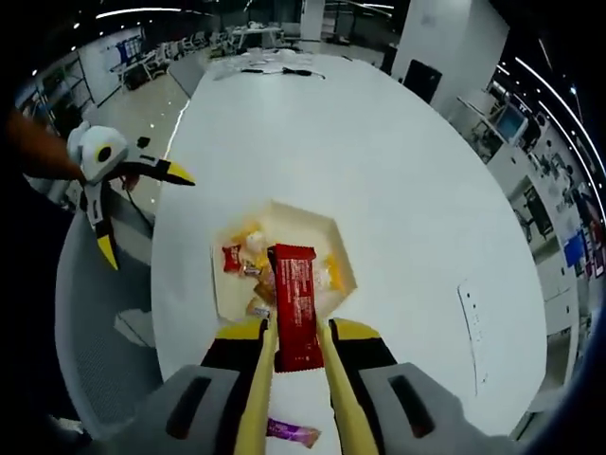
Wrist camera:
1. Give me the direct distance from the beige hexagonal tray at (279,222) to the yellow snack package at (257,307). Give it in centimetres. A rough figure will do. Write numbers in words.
Fifteen centimetres.
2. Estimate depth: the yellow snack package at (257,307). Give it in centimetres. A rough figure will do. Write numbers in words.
Twenty-six centimetres.
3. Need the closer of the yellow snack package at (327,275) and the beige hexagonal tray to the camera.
The yellow snack package.
